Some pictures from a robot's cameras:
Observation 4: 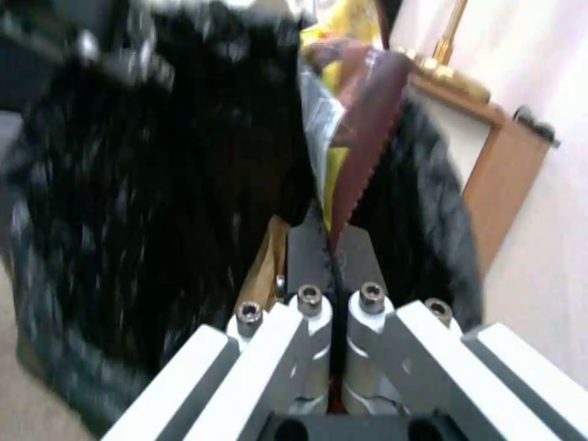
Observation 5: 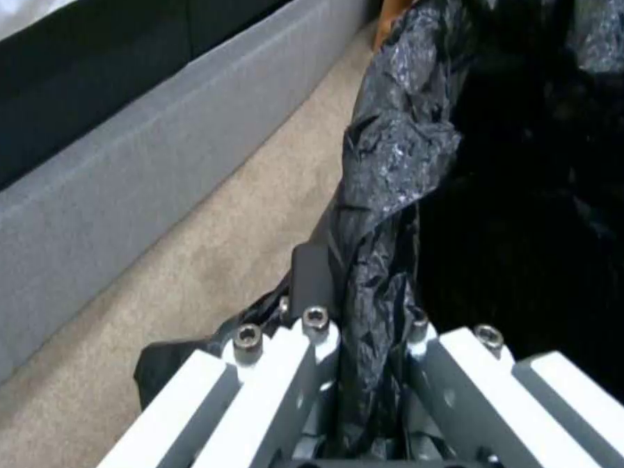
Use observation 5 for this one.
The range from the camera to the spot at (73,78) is 36.4 cm.
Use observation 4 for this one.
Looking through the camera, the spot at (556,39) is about 65.1 cm away.
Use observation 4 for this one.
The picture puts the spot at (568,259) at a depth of 63.1 cm.
